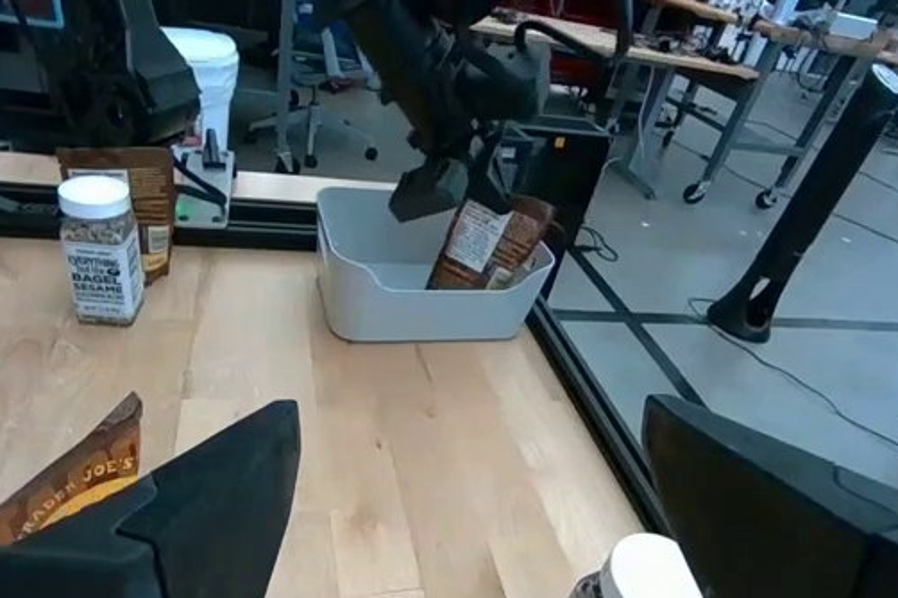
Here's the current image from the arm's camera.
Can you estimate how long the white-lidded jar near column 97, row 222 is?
11.0 centimeters
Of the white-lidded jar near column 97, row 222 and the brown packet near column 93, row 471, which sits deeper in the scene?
the white-lidded jar
